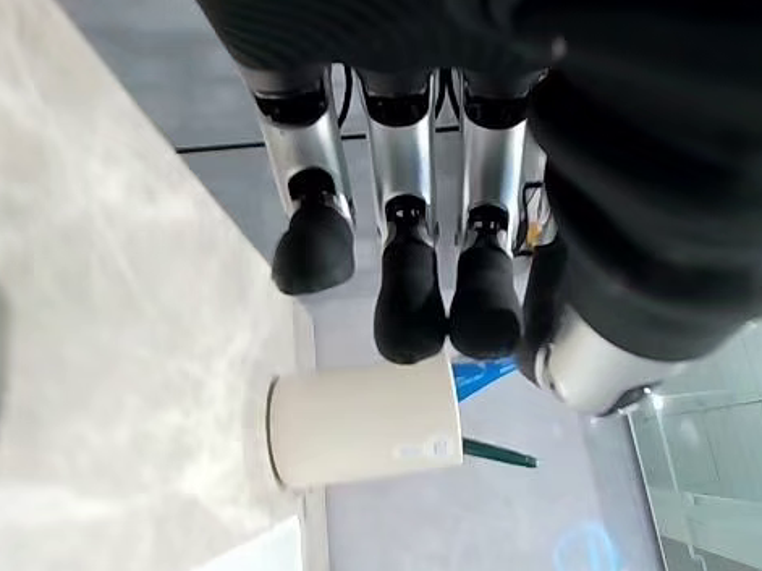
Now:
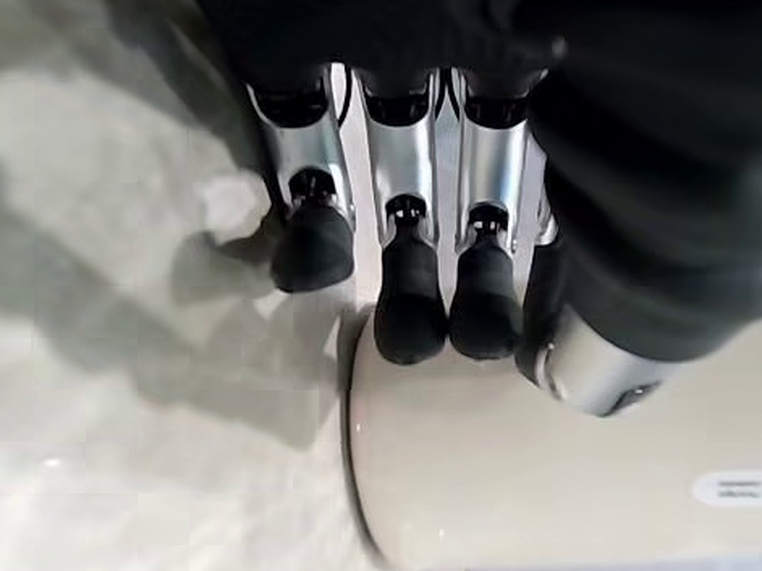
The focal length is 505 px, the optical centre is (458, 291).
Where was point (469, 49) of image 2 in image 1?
on the gripper
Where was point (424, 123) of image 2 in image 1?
on the gripper
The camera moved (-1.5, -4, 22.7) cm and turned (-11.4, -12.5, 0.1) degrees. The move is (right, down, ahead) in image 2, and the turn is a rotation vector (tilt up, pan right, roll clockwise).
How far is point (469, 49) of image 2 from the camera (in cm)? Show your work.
In image 1: it moves with the camera, so can't triangulate
Estimated depth ≈ 7.2 cm
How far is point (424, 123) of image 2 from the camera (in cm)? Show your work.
In image 1: it moves with the camera, so can't triangulate
Estimated depth ≈ 12.9 cm
